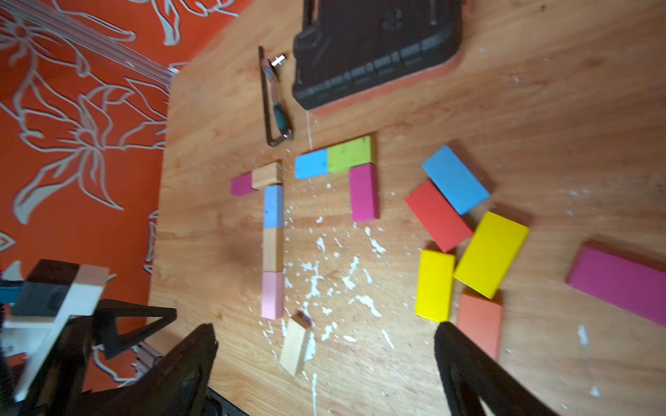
**Question:** Exceeds 7 cm in width: the green block located at (352, 153)? Return a boolean.
**Answer:** false

**Question:** Before I pick it up, is the magenta block located at (361, 174) wider than 1 cm? Return a boolean.
**Answer:** true

**Question:** Find the real distance, not the image one, between the green block located at (352, 153) and the red block located at (445, 224). A rough figure will do.
**Answer:** ~13 cm

